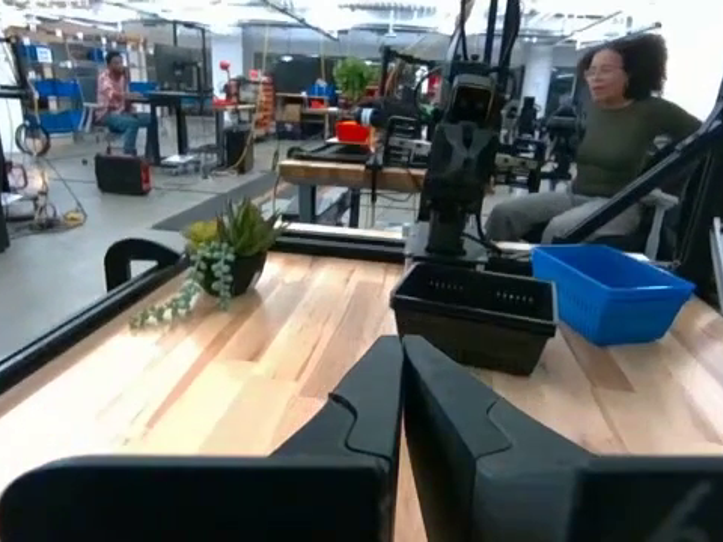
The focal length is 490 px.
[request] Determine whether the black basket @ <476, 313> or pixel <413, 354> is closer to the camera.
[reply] Pixel <413, 354>
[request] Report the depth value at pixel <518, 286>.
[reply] 53.2 centimeters
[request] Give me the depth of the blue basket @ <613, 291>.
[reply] 49.7 centimeters
